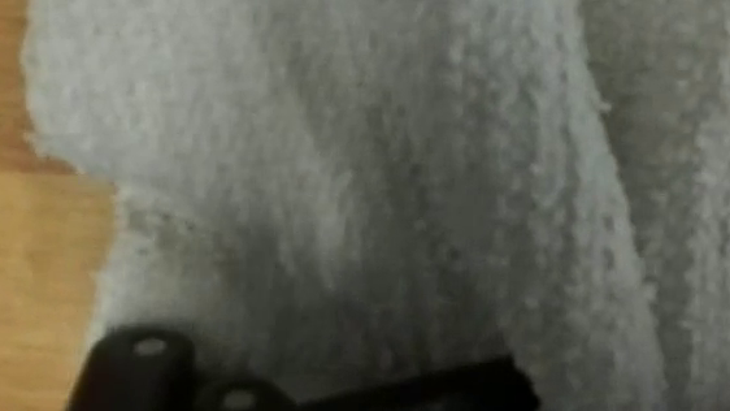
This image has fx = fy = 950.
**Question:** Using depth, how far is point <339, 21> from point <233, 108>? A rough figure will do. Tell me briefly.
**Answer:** About 0.02 meters.

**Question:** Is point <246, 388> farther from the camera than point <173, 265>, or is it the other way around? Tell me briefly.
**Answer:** Point <173, 265> is more distant.

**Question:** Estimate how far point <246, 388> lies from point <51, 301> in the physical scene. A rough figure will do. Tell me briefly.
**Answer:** About 0.05 meters apart.

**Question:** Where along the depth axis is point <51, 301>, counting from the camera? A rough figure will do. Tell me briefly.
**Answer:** I'd say 0.15 meters.

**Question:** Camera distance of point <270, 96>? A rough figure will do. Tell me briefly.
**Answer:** 0.13 meters from the camera.

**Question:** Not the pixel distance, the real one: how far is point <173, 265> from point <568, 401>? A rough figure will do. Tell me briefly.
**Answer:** Estimated: 0.06 meters.

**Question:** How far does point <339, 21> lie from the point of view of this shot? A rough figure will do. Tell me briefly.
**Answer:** 0.13 meters or so.

